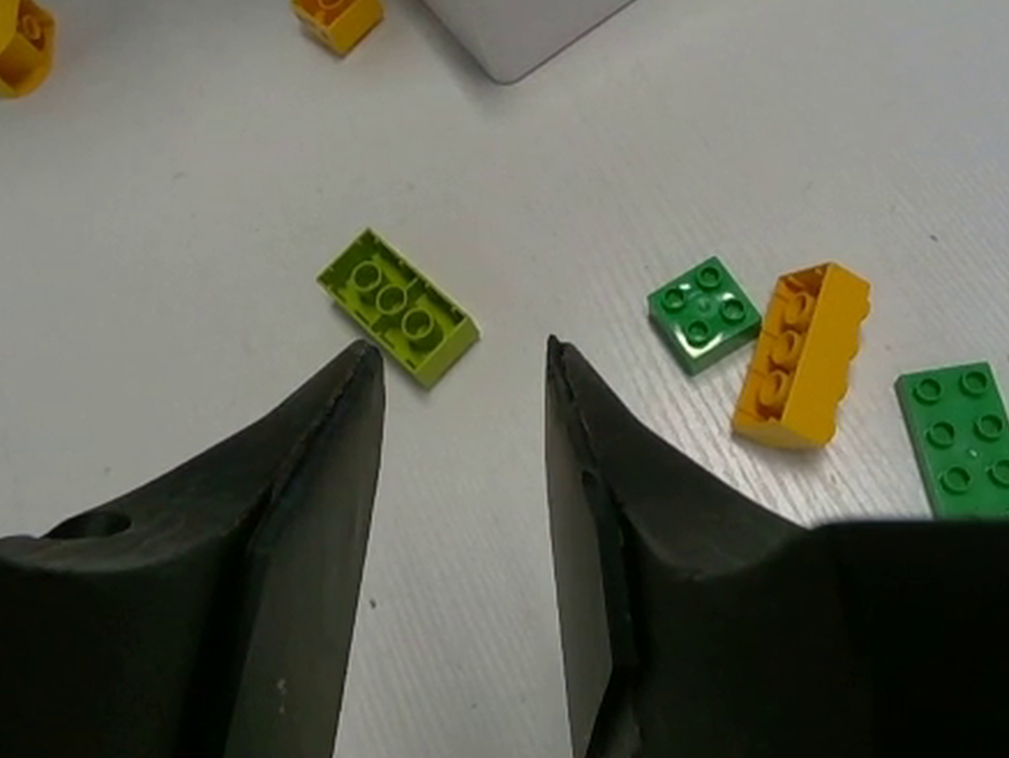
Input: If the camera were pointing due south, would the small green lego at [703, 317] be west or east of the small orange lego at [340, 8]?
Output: west
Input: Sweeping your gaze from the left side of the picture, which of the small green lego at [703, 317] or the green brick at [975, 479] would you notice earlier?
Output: the small green lego
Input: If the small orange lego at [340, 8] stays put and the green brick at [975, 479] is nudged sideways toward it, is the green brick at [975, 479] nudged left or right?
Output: left
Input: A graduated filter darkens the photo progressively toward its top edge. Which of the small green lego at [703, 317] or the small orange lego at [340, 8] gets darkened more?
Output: the small orange lego
